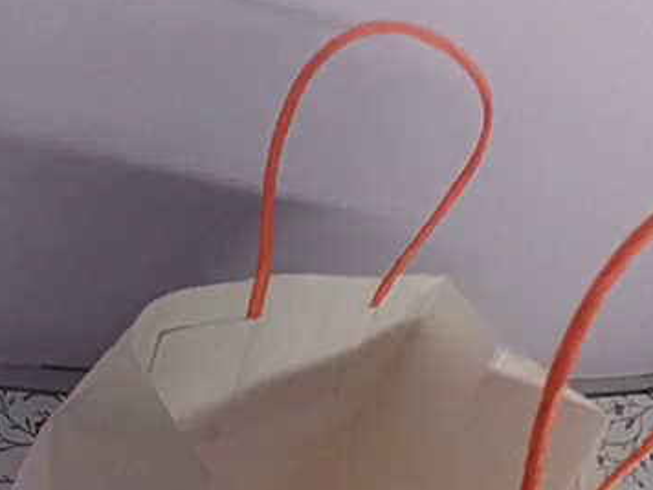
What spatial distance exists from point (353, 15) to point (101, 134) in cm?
14.5

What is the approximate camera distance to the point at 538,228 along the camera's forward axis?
0.45 metres

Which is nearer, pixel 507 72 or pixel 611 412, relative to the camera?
pixel 507 72

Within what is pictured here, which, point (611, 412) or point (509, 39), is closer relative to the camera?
point (509, 39)

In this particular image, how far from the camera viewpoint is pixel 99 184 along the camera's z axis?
33.8cm

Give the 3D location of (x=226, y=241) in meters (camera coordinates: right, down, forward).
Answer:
(-0.064, -0.002, 0.395)

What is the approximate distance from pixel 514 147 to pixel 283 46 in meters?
0.17

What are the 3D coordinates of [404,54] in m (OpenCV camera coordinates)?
(0.042, -0.101, 0.320)

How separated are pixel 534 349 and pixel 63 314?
1.439 ft

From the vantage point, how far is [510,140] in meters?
0.38

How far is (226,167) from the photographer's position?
351 mm

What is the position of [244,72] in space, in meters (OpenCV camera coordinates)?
(-0.041, -0.088, 0.308)

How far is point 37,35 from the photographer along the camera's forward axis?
0.866 feet

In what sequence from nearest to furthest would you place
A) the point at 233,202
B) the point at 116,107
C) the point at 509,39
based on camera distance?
the point at 116,107 < the point at 509,39 < the point at 233,202

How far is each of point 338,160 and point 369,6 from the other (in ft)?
0.33

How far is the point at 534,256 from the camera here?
479 mm

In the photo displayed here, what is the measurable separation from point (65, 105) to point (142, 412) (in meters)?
0.21

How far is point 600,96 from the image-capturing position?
0.37 m

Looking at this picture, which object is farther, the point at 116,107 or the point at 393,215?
the point at 393,215

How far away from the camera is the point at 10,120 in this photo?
293mm

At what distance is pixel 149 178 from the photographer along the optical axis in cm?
34.5

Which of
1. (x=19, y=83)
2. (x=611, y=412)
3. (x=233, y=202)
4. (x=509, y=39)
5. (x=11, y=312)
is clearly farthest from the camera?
(x=611, y=412)

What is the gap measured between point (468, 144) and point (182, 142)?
173mm
